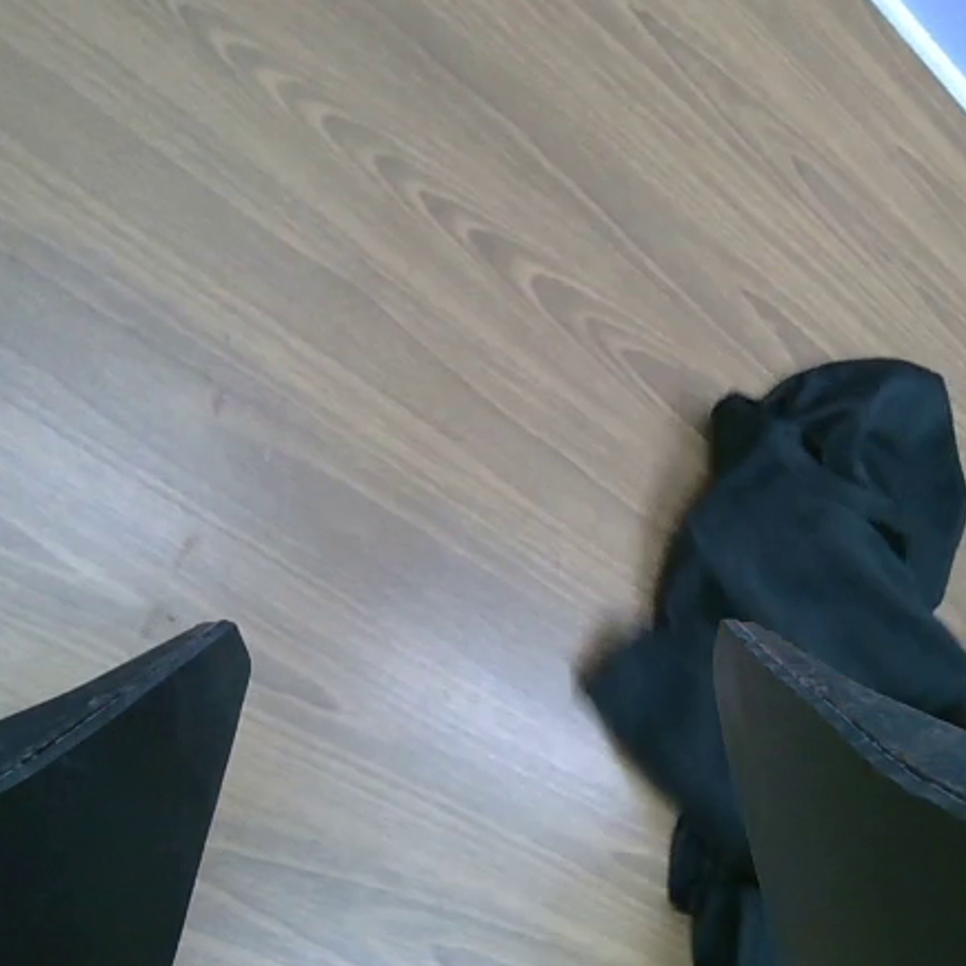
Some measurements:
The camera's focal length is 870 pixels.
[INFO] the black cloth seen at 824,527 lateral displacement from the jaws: Right 16.5 centimetres
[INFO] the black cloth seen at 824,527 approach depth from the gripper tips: 20.1 centimetres
